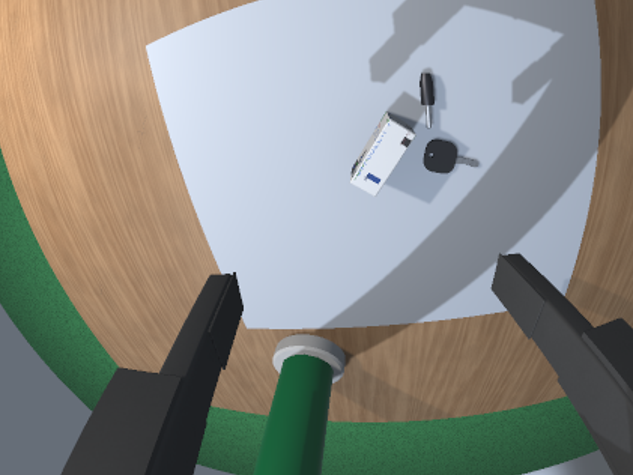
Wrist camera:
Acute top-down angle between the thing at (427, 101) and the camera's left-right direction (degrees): 81
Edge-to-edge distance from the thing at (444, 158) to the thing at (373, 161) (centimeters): 2.0
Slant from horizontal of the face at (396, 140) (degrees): 0
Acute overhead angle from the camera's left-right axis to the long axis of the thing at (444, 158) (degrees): 5
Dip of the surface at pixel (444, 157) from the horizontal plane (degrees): 0
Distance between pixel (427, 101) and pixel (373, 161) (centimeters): 6.1
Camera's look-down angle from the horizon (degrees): 57
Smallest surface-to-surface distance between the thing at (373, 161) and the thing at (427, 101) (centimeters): 1.2
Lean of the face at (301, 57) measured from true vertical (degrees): 90
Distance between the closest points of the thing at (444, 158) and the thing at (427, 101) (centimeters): 1.1
